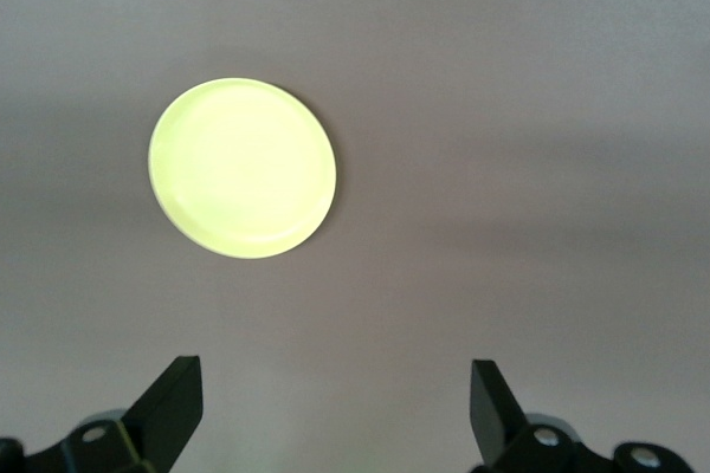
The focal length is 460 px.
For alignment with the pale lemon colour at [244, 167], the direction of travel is left.
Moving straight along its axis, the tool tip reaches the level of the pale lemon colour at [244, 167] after 315mm.
